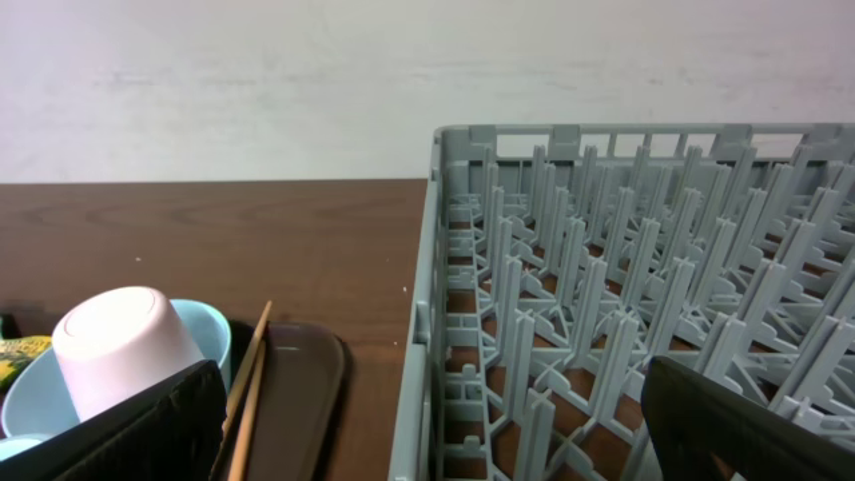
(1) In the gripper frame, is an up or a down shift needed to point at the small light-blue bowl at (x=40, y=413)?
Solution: It's down.
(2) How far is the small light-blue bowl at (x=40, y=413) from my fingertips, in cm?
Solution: It measures 28.6 centimetres.
